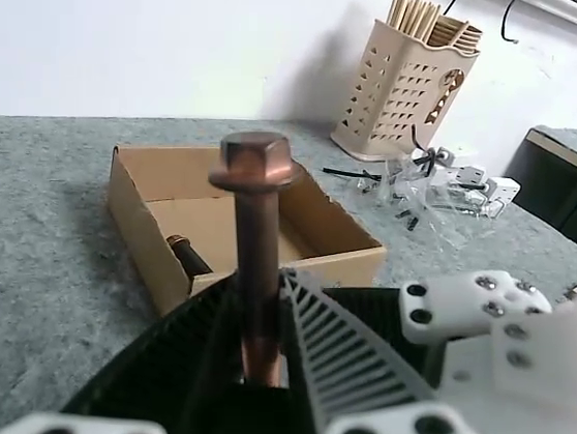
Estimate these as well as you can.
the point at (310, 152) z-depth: 59.2 centimetres.
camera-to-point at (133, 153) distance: 35.6 centimetres.
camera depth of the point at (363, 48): 66.8 centimetres.
